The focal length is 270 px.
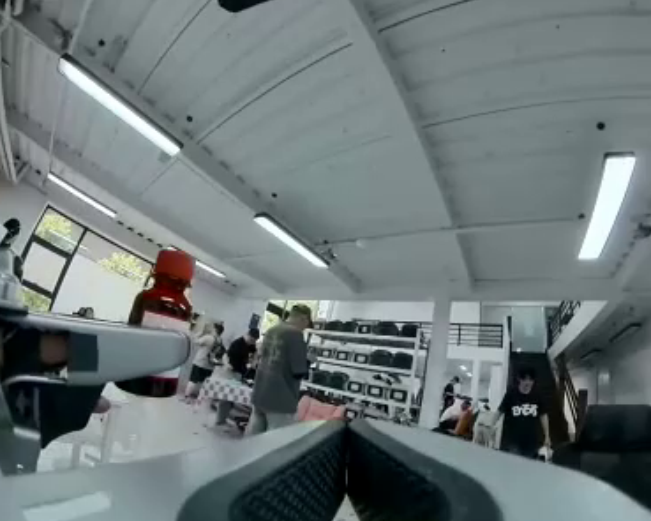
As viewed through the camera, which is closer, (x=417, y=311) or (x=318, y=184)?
(x=318, y=184)

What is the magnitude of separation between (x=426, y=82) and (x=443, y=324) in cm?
289.8

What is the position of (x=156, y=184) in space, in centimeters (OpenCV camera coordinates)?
(-217.2, -100.0, 315.1)

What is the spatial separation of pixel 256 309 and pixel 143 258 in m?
2.60

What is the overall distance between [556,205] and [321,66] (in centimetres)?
212.6

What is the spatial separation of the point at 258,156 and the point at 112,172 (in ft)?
7.79

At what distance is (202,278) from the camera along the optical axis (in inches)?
214.23

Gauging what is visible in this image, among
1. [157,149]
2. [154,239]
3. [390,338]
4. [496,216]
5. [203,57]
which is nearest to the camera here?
[203,57]

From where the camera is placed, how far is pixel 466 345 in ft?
18.55

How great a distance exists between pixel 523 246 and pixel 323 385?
3.07 metres

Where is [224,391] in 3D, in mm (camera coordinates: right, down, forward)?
(-1288, 1606, 3033)

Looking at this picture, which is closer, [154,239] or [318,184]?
[318,184]

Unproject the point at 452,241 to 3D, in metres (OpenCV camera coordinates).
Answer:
(1.250, -0.210, 2.475)

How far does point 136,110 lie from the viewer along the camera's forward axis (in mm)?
1662

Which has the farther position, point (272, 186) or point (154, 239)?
point (154, 239)

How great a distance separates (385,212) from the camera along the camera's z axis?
264.8 centimetres

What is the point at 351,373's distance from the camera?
11.404ft

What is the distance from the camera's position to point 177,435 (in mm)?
2546

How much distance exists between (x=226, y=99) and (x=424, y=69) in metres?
1.43

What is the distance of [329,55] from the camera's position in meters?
1.44

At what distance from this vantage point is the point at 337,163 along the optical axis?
2.24 m

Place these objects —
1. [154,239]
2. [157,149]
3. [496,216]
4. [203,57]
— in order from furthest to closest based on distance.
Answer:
[154,239]
[157,149]
[496,216]
[203,57]

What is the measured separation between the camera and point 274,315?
558.0 cm
